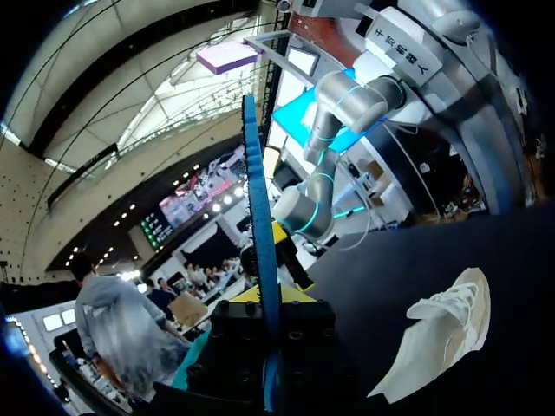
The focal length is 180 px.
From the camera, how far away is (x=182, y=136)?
5.185 m

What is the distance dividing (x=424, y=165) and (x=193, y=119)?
237.97 inches

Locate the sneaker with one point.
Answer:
(442, 333)

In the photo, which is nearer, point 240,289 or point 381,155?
point 381,155

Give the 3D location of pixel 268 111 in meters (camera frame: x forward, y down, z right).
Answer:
(5.225, -3.228, -0.231)

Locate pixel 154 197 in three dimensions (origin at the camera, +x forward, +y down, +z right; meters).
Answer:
(5.901, -0.587, -4.609)

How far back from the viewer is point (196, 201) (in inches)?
253.14

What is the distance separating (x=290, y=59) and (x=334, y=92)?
2957mm

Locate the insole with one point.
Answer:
[475,317]

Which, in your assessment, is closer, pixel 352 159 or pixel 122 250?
pixel 352 159

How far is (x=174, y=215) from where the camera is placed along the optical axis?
6233mm

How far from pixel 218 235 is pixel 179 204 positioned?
1890 millimetres

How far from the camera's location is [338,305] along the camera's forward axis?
49.9cm

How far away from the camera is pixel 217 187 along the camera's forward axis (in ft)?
21.661

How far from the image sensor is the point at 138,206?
18.489 ft

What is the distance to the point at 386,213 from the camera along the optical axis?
1.938 meters

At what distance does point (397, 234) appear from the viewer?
1.907 ft

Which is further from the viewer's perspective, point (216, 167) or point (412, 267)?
point (216, 167)

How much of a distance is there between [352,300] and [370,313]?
107 millimetres
